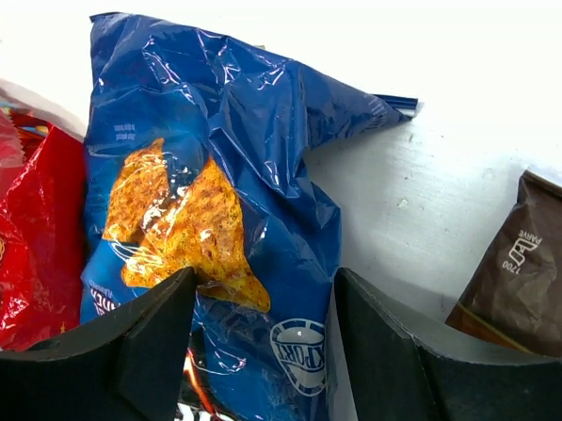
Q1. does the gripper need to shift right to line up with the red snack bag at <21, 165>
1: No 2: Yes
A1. 1: No

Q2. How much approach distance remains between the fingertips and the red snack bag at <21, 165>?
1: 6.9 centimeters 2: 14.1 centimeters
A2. 1: 6.9 centimeters

